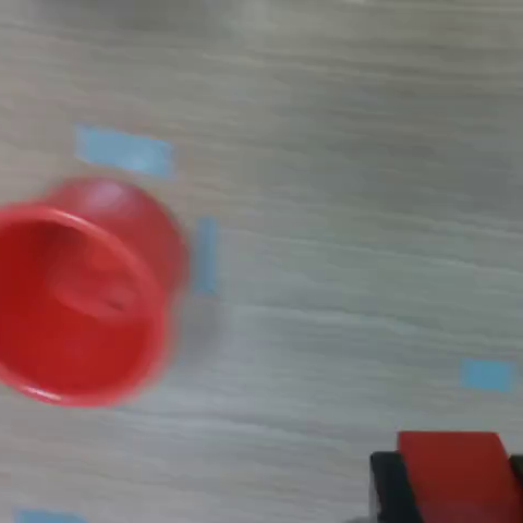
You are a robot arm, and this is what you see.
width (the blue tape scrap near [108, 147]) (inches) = 0.7
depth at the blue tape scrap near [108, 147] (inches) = 13.0
